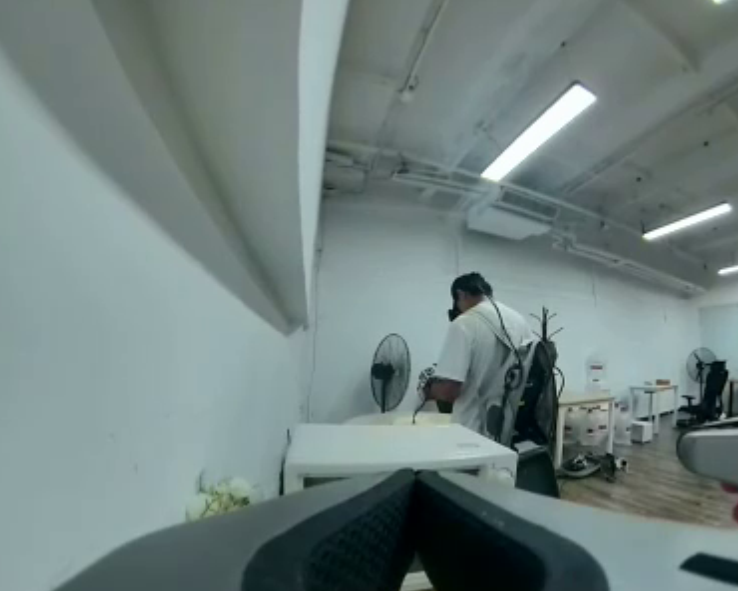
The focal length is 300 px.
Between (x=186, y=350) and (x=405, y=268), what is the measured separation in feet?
10.42

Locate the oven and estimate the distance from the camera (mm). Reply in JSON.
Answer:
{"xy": [385, 452], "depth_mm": 486}

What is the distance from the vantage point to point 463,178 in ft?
10.60

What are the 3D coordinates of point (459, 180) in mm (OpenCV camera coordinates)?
(993, -1310, 3213)

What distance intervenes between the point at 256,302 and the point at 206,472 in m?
0.66

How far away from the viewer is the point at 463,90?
210.6 cm

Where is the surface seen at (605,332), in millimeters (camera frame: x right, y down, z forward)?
(3672, 511, 3839)

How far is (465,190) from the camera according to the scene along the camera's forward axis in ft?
10.77

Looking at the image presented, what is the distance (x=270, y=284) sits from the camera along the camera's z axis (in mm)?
1318

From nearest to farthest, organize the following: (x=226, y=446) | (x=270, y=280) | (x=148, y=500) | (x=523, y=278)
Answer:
(x=148, y=500) → (x=226, y=446) → (x=270, y=280) → (x=523, y=278)

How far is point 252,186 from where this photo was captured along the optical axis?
0.54m

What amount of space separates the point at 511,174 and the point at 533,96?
125.5cm

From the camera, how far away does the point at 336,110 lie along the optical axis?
2.29m

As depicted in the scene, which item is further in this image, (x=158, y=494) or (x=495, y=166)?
(x=495, y=166)

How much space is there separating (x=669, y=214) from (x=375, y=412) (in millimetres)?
5177

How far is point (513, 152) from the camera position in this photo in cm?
219.7

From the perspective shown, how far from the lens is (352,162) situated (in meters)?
2.91

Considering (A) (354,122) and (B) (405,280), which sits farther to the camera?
(B) (405,280)
